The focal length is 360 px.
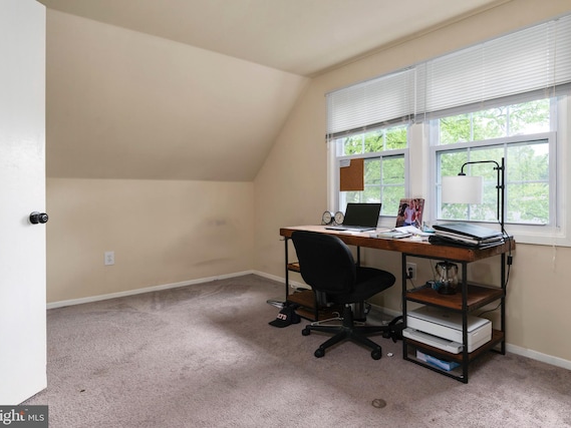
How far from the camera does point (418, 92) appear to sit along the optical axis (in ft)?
8.85

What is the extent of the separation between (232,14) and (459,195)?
1.87 meters

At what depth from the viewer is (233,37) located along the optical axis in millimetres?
2743

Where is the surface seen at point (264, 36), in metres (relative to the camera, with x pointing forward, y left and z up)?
(2.72, 0.16, 1.35)

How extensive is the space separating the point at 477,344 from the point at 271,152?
9.99 ft

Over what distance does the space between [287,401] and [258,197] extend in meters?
3.08

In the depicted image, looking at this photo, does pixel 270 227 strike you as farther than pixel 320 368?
Yes

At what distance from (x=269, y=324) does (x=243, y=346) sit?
1.40 ft

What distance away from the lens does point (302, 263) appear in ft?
7.74

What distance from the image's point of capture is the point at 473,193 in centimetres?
206

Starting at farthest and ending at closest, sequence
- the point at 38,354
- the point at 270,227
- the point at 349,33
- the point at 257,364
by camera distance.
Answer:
the point at 270,227
the point at 349,33
the point at 257,364
the point at 38,354

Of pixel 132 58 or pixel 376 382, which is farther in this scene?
pixel 132 58

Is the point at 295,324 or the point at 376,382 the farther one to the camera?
the point at 295,324

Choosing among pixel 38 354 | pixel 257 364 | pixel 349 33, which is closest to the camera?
pixel 38 354

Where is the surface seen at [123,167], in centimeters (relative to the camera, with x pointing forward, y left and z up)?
(367, 162, 47)

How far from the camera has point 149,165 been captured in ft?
12.4

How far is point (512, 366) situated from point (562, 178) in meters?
1.14

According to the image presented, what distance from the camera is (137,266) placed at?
12.7ft

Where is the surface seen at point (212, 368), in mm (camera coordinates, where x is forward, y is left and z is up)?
(2149, 435, -921)

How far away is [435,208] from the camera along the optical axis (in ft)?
8.73

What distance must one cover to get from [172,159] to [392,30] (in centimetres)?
247

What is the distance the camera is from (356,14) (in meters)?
2.38

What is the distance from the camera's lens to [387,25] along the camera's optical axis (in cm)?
254
